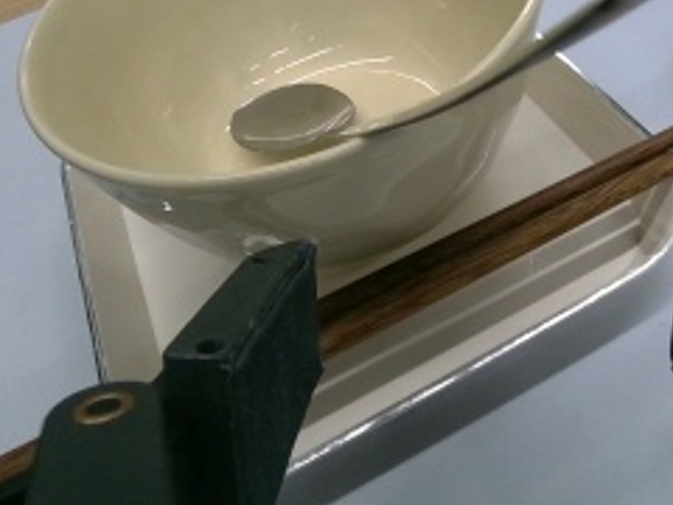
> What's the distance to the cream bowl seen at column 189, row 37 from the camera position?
The depth at the cream bowl seen at column 189, row 37 is 7.4 inches.
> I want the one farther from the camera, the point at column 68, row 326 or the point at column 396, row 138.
As for the point at column 68, row 326 and the point at column 396, row 138, the farther away is the point at column 68, row 326.
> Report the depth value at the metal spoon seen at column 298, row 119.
From the lens, the metal spoon seen at column 298, row 119 is about 7.3 inches away.
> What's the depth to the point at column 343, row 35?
Seen from the camera, the point at column 343, row 35 lies at a depth of 7.9 inches.
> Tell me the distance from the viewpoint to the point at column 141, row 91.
The estimated depth of the point at column 141, row 91 from the camera is 7.0 inches.
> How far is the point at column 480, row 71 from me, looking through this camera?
The point at column 480, row 71 is at a depth of 4.3 inches.
